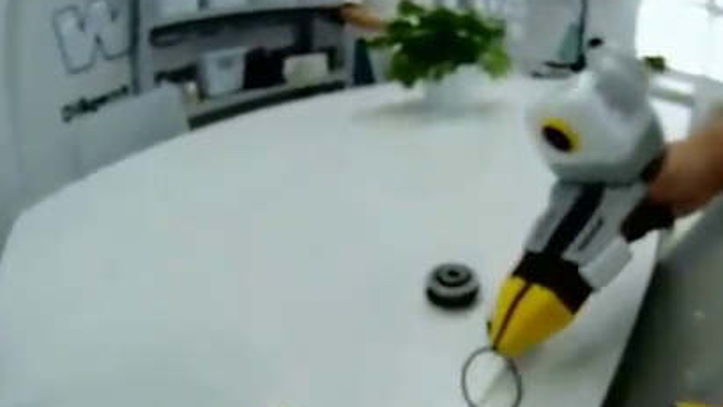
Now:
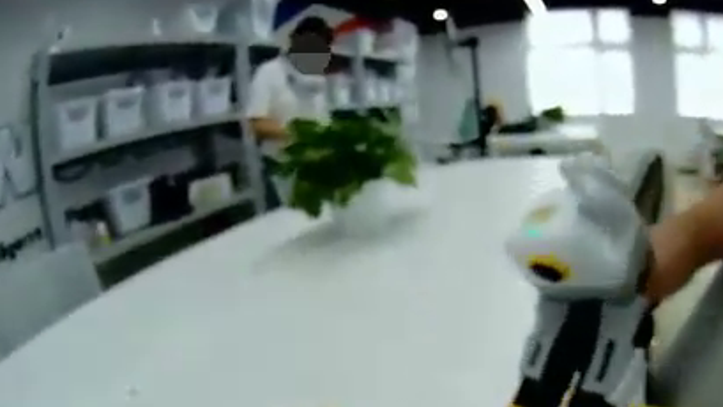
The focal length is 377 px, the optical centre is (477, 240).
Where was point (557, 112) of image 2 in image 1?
[659, 61]
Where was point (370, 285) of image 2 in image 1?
[446, 143]
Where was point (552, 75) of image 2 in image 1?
[662, 25]
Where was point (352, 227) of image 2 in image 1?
[441, 104]
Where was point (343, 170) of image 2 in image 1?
[442, 50]
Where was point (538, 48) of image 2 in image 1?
out of view
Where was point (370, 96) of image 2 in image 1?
[477, 6]
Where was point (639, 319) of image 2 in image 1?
moved
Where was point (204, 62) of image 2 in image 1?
out of view
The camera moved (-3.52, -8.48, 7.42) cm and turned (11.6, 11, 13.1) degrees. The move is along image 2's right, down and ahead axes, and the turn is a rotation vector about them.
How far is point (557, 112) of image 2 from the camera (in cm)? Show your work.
In image 1: (659, 61)
Lens distortion: too large to triangulate
Estimated depth ≈ 382.7 cm
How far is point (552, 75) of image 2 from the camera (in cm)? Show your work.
In image 1: (662, 25)
Lens distortion: too large to triangulate
Estimated depth ≈ 461.6 cm
